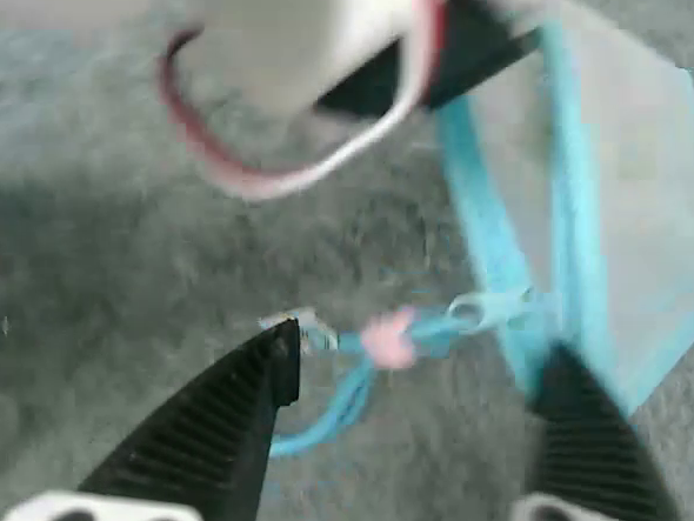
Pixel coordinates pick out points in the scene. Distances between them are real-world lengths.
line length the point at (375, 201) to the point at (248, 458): 6.7 inches.
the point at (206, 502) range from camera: 3.2 inches.
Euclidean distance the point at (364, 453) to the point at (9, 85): 8.5 inches.
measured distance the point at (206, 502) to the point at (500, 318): 3.6 inches.
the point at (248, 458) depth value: 3.7 inches.
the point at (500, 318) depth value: 5.7 inches.
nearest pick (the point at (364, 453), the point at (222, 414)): The point at (222, 414).
